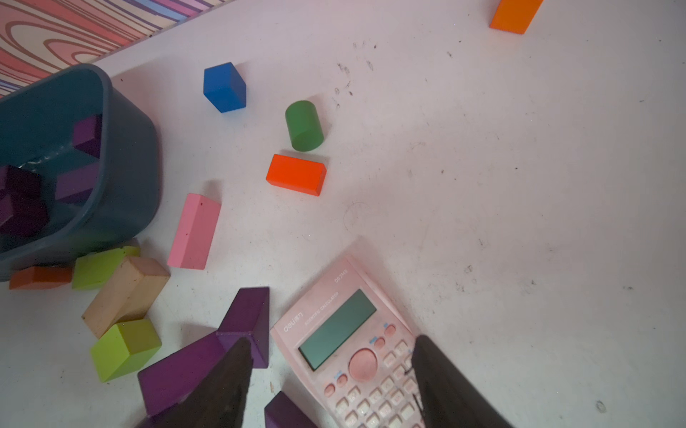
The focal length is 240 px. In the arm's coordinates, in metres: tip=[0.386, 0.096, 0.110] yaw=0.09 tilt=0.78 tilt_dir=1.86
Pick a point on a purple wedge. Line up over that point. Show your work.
Purple wedge: at (186, 366)
Going straight down, the gripper lands at: (355, 325)
Gap right in the picture ≈ -0.131 m
Gap up in the picture ≈ -0.030 m
Picture right, in the arm's axes = (cos(yaw), sin(yaw)) = (cos(0.09), sin(0.09)) = (0.996, 0.090)
Picture up, in the arm's axes = (-sin(yaw), cos(yaw)) = (-0.090, 0.996)
Move = gap right * picture right + gap up * picture up = -0.131 * (0.996, 0.090) + (-0.030) * (-0.090, 0.996) = (-0.128, -0.042) m
New position = tip + move = (0.386, 0.096) + (-0.128, -0.042) = (0.258, 0.054) m
Length of the move = sqrt((-0.128)^2 + (-0.042)^2) = 0.135 m
Lined up before the move (within 0.02 m)? 0.135 >= 0.02, so no
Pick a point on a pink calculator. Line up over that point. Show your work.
Pink calculator: at (344, 333)
Going straight down, the gripper lands at: (355, 325)
Gap right in the picture ≈ -0.009 m
Gap up in the picture ≈ -0.005 m
Picture right, in the arm's axes = (cos(yaw), sin(yaw)) = (cos(0.09), sin(0.09)) = (0.996, 0.090)
Picture up, in the arm's axes = (-sin(yaw), cos(yaw)) = (-0.090, 0.996)
Move = gap right * picture right + gap up * picture up = -0.009 * (0.996, 0.090) + (-0.005) * (-0.090, 0.996) = (-0.009, -0.006) m
New position = tip + move = (0.386, 0.096) + (-0.009, -0.006) = (0.377, 0.090) m
Length of the move = sqrt((-0.009)^2 + (-0.006)^2) = 0.011 m
Lined up before the move (within 0.02 m)? 0.011 < 0.02, so yes
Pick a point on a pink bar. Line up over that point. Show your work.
Pink bar: at (194, 232)
Going straight down, the gripper lands at: (355, 325)
Gap right in the picture ≈ -0.138 m
Gap up in the picture ≈ 0.069 m
Picture right, in the arm's axes = (cos(yaw), sin(yaw)) = (cos(0.09), sin(0.09)) = (0.996, 0.090)
Picture up, in the arm's axes = (-sin(yaw), cos(yaw)) = (-0.090, 0.996)
Move = gap right * picture right + gap up * picture up = -0.138 * (0.996, 0.090) + 0.069 * (-0.090, 0.996) = (-0.144, 0.056) m
New position = tip + move = (0.386, 0.096) + (-0.144, 0.056) = (0.242, 0.152) m
Length of the move = sqrt((-0.144)^2 + 0.056^2) = 0.155 m
Lined up before the move (within 0.02 m)? 0.155 >= 0.02, so no
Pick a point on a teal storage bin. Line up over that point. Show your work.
Teal storage bin: at (126, 177)
Going straight down, the gripper lands at: (355, 325)
Gap right in the picture ≈ -0.197 m
Gap up in the picture ≈ 0.112 m
Picture right, in the arm's axes = (cos(yaw), sin(yaw)) = (cos(0.09), sin(0.09)) = (0.996, 0.090)
Picture up, in the arm's axes = (-sin(yaw), cos(yaw)) = (-0.090, 0.996)
Move = gap right * picture right + gap up * picture up = -0.197 * (0.996, 0.090) + 0.112 * (-0.090, 0.996) = (-0.206, 0.094) m
New position = tip + move = (0.386, 0.096) + (-0.206, 0.094) = (0.180, 0.190) m
Length of the move = sqrt((-0.206)^2 + 0.094^2) = 0.226 m
Lined up before the move (within 0.02 m)? 0.226 >= 0.02, so no
